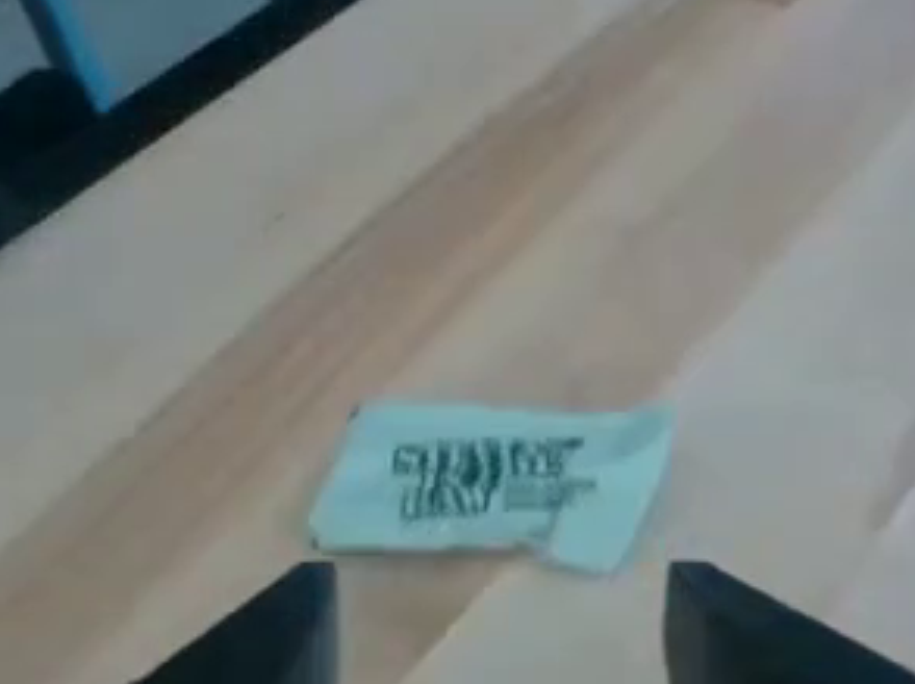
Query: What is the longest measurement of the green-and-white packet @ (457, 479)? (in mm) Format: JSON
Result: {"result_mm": 57}
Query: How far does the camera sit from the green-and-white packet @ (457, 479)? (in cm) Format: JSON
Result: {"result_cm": 17.5}
